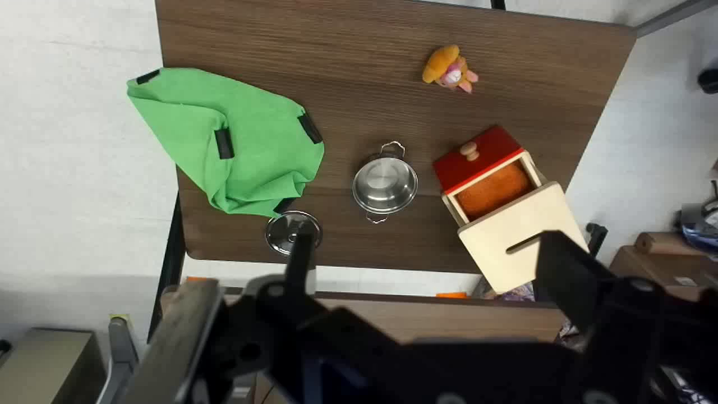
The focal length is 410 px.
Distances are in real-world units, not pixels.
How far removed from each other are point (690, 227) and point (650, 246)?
15.6cm

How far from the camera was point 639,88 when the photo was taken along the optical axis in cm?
128.8

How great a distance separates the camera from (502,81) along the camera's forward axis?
567mm

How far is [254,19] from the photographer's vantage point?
1.679ft

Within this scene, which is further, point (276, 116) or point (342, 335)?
point (276, 116)

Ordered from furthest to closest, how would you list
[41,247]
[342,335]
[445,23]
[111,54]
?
[41,247]
[111,54]
[445,23]
[342,335]

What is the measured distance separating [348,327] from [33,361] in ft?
7.09

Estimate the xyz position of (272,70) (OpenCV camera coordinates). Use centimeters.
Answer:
(-11.5, -17.6, 54.5)

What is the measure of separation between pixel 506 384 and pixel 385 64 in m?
0.52

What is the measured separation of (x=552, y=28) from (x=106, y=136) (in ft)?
4.31

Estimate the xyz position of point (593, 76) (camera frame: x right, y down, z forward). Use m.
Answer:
(0.321, -0.176, 0.568)

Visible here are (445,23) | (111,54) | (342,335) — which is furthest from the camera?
(111,54)

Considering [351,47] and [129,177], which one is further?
[129,177]

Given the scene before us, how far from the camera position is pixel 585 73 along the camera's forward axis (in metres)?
0.56

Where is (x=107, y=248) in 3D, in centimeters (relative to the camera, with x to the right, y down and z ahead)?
(-95.5, 16.9, 155.8)

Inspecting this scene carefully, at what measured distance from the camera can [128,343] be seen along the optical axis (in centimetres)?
181.8

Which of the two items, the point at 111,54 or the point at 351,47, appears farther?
the point at 111,54

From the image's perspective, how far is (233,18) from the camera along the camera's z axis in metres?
0.51

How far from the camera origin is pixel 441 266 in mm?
749

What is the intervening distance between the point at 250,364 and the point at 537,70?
1.870 feet

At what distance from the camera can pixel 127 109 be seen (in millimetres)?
1269

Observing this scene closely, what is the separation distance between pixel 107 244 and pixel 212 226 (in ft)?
3.66

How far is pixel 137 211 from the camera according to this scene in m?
1.48
